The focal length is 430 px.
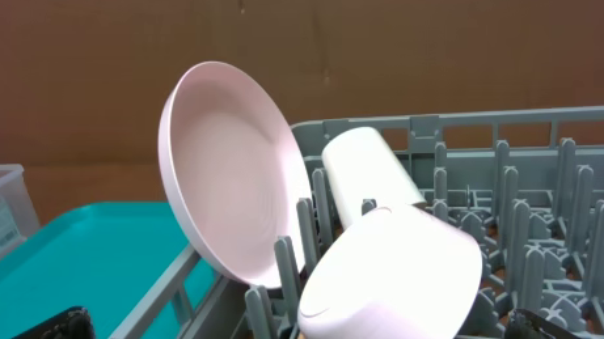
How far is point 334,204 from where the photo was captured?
39.1cm

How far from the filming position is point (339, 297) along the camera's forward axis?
22.0cm

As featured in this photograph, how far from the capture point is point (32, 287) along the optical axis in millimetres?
446

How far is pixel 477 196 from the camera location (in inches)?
17.65

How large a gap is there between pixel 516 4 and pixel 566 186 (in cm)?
23.0

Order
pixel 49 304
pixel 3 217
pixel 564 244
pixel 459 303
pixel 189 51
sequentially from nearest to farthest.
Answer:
1. pixel 459 303
2. pixel 564 244
3. pixel 49 304
4. pixel 3 217
5. pixel 189 51

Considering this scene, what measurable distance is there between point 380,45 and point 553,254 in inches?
12.93

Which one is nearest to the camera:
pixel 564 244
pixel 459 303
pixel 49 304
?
pixel 459 303

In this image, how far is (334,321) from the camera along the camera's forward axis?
8.42 inches

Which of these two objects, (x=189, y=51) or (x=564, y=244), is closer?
(x=564, y=244)

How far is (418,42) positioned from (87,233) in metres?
0.485

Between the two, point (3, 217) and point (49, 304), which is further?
point (3, 217)

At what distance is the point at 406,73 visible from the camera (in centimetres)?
55.6

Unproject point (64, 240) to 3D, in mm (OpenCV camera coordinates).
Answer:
(-299, 89, 528)

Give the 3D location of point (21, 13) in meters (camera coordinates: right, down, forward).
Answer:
(-0.463, -0.258, 0.693)

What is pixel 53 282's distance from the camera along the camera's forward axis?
17.65 inches

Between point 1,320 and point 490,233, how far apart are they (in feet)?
1.562

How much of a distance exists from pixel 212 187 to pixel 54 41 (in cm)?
55.2

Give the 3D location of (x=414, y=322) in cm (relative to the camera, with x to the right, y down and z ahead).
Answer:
(5.3, 7.2, 20.0)

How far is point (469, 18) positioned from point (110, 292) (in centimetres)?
49.9

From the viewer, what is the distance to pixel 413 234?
22.9 centimetres

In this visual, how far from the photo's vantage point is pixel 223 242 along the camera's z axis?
0.314m

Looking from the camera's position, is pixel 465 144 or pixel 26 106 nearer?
pixel 465 144
